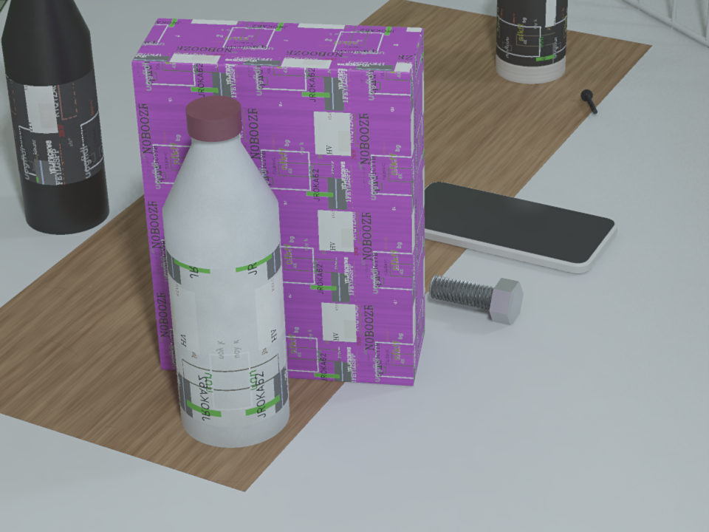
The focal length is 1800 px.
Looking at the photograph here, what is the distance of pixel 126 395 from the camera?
1.10m

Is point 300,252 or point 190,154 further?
point 300,252

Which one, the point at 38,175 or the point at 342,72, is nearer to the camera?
the point at 342,72

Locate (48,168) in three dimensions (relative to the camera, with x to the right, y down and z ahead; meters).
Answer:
(-0.210, -0.067, 1.239)

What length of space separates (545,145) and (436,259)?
18.6cm

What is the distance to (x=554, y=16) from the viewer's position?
1.43m

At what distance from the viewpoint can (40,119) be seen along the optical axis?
121.9cm

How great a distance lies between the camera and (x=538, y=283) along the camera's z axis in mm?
1196

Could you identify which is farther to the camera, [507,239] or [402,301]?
[507,239]

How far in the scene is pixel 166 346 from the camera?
3.638ft

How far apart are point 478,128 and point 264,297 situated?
42.7 centimetres

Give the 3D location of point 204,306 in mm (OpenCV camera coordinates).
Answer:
(-83, 22, 1000)

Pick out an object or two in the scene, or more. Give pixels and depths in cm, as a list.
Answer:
- box (319,171): 102.8 cm
- bottle (226,285): 99.2 cm

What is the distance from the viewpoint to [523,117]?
1404mm

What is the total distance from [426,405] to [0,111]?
1.718 feet

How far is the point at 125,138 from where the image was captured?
1.39 m

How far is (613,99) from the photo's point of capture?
4.684 ft

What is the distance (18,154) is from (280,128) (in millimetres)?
300
